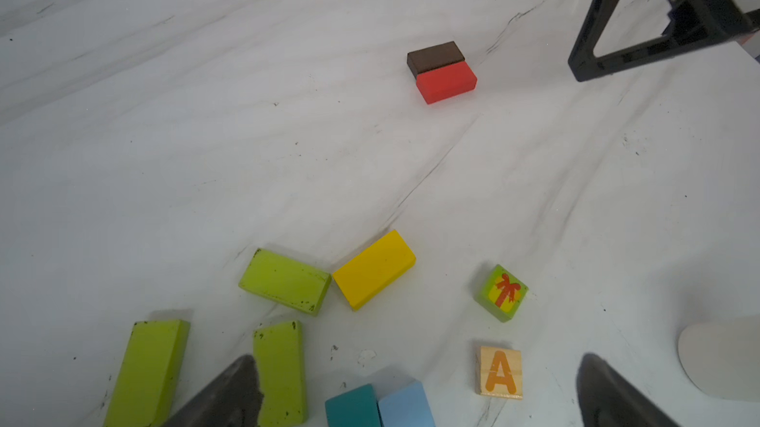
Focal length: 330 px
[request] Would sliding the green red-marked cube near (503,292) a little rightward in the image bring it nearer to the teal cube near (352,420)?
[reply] no
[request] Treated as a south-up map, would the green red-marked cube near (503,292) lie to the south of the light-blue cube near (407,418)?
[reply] yes
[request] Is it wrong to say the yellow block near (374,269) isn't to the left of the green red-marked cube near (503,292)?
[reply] yes
